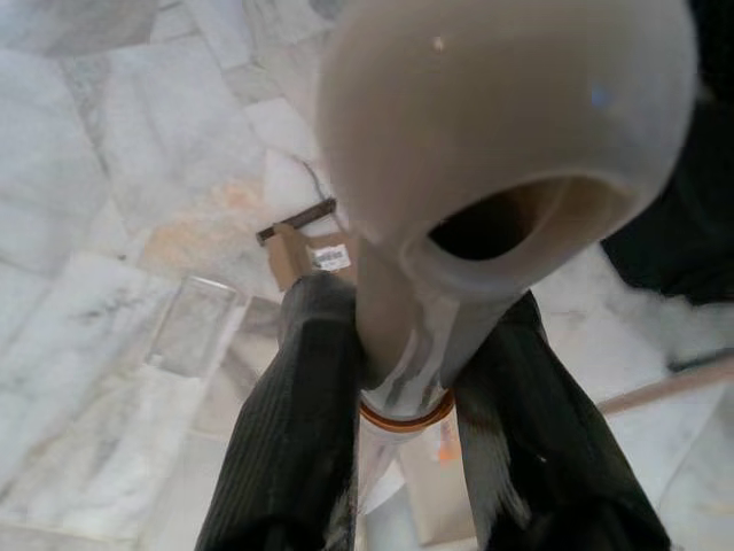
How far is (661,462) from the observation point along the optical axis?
90.2 cm

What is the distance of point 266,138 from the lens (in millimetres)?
1023

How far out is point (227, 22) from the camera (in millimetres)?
1152

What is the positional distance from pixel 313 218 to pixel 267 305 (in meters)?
0.207

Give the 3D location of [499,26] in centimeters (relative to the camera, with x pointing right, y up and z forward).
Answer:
(1.8, 3.5, 6.6)

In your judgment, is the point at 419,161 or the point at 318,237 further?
the point at 318,237

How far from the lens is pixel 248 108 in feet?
3.433

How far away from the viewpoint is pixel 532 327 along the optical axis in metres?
0.080

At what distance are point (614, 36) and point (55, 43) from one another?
1270mm

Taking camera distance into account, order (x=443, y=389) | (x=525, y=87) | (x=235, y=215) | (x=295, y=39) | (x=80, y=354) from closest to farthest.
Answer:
(x=525, y=87) → (x=443, y=389) → (x=80, y=354) → (x=235, y=215) → (x=295, y=39)

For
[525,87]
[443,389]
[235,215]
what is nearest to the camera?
[525,87]

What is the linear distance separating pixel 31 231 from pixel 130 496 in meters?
0.496

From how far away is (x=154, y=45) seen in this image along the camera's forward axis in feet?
3.500

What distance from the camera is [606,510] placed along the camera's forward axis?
0.216 feet

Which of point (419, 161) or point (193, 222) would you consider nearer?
point (419, 161)

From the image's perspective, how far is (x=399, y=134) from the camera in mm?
72

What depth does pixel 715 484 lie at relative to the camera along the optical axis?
35.84 inches

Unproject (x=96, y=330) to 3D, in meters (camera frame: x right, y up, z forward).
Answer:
(-0.458, -0.095, 0.782)

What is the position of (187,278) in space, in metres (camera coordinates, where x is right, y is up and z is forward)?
(-0.332, -0.009, 0.850)

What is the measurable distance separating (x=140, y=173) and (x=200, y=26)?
1.473 feet

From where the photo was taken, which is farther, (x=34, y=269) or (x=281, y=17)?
(x=281, y=17)

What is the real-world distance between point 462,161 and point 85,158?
1.033 m

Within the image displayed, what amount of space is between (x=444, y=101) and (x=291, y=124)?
105.0cm
